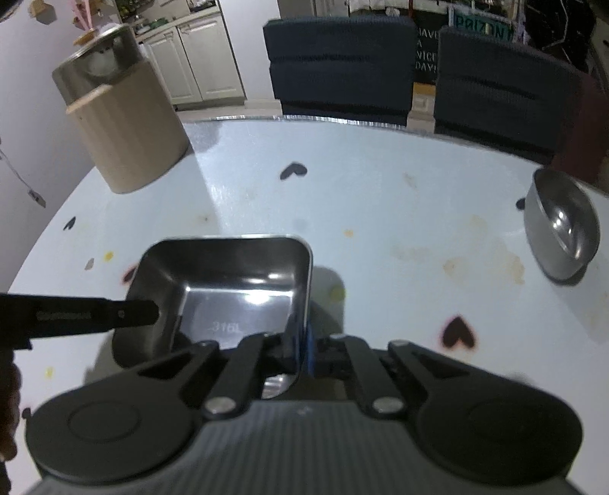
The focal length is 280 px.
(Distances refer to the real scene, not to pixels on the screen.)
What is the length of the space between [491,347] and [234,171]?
0.301m

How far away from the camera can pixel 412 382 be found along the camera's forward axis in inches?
2.67

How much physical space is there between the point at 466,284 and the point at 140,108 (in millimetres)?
378

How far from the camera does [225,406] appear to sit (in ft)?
0.180

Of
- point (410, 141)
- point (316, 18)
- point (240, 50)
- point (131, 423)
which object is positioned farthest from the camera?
point (240, 50)

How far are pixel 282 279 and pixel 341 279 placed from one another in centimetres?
4.5

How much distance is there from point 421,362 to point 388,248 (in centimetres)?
15.0

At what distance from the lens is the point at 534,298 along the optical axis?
17.4 cm

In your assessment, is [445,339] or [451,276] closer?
[445,339]

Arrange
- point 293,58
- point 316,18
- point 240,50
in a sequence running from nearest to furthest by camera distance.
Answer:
point 316,18
point 293,58
point 240,50

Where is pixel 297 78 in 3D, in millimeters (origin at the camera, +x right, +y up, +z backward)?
(-29, 472, -632)

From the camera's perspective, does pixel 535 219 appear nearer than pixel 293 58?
Yes

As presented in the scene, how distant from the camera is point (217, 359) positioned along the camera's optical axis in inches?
3.33

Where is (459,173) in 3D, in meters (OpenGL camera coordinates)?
(0.159, 0.090, -0.259)

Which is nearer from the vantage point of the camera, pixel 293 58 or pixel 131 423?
pixel 131 423

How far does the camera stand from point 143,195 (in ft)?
1.021

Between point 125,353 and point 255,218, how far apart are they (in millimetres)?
162

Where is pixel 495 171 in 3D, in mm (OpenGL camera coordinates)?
(208, 98, -256)

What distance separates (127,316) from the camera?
13.9cm

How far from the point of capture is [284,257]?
0.180 metres

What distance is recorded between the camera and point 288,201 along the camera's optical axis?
0.263 m

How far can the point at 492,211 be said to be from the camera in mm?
227

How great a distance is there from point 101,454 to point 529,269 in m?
0.277
